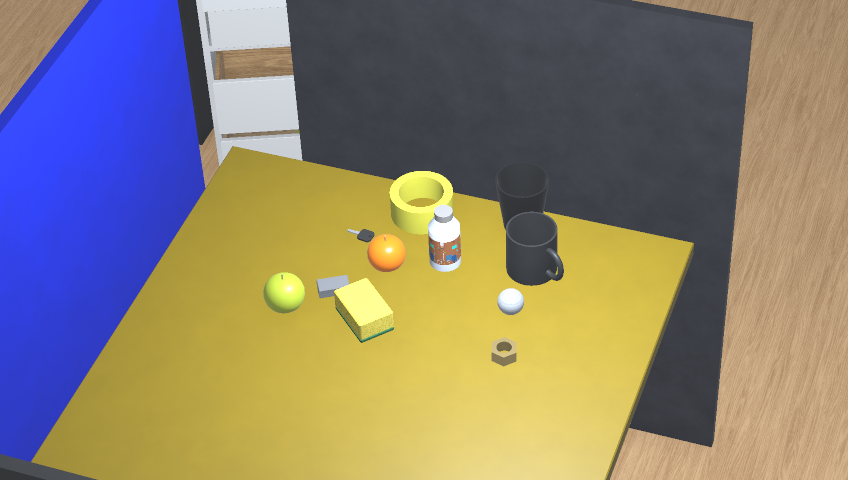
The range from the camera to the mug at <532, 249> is 3.2 metres.
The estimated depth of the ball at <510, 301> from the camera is 3.2 metres.
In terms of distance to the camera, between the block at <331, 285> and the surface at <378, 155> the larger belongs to the surface at <378, 155>.
